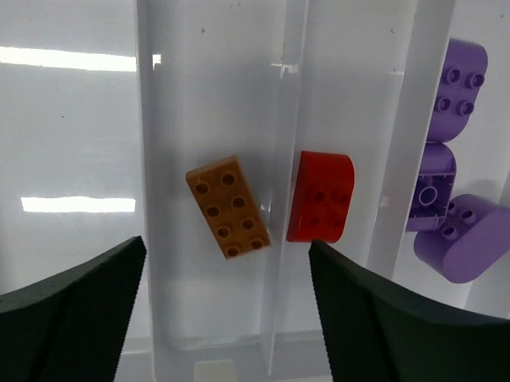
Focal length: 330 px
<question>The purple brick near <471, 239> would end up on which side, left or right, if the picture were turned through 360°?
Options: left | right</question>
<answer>right</answer>
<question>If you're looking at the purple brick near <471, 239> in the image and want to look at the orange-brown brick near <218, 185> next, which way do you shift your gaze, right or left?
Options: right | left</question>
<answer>left</answer>
